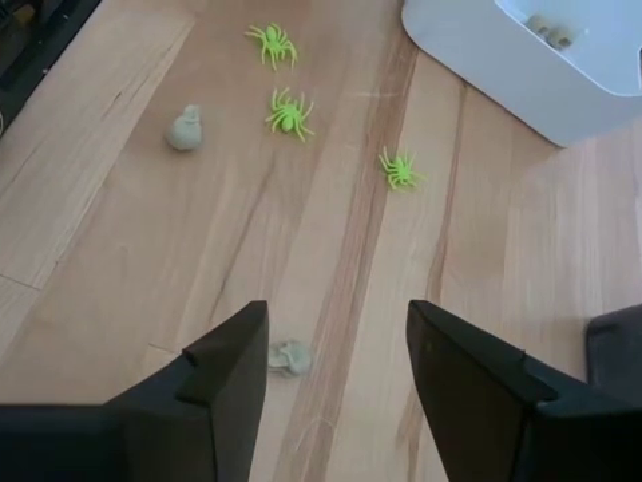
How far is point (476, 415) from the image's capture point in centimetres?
7.4

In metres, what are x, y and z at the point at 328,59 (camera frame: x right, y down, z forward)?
(0.004, -0.115, 0.278)

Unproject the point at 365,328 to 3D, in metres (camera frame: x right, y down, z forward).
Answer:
(0.023, 0.045, 0.228)

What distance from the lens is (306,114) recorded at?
0.255m

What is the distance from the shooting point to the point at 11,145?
0.583 feet

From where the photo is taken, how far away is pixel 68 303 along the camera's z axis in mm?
169

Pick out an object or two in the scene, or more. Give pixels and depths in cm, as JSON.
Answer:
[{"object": "white tray", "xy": [558, 60], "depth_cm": 29.4}]

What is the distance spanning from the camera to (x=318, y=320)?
0.217m

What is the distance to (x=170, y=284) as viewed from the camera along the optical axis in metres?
0.190

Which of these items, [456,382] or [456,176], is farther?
[456,176]

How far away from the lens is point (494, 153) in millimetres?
322

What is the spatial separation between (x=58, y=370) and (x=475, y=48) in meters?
0.310

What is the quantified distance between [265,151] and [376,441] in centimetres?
15.7

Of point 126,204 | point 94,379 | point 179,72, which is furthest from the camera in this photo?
point 179,72

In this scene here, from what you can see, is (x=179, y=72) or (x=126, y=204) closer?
(x=126, y=204)

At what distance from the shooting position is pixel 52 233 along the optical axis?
0.175 m

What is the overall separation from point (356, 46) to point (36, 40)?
18.8 centimetres

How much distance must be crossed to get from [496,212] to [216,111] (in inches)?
7.71
